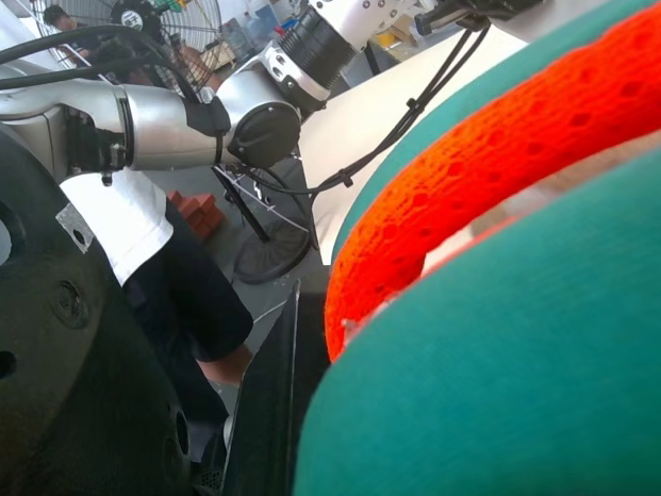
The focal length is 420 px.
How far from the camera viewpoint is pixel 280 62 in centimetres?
33.1

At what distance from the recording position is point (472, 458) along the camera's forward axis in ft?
0.149

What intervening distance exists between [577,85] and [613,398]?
41mm

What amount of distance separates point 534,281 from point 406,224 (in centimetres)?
2.1

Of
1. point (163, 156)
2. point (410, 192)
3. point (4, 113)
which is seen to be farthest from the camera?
point (163, 156)

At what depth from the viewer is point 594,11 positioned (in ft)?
0.205

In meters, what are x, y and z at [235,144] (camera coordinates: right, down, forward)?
(-0.077, -0.084, 0.340)

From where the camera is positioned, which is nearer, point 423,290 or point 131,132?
point 423,290

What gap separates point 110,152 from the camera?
0.960ft

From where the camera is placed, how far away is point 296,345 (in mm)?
70

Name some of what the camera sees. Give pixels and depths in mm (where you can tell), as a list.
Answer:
- person [188,300]
- backpack [476,354]: 47 mm

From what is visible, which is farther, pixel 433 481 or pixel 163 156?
pixel 163 156

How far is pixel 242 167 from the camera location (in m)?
0.364

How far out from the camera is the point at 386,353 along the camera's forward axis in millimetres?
52

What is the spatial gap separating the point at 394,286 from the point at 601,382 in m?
0.030

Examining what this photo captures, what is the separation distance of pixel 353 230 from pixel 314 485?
1.42 inches

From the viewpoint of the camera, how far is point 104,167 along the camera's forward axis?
0.974ft

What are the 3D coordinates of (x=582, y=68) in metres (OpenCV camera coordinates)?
(0.035, -0.025, 0.058)
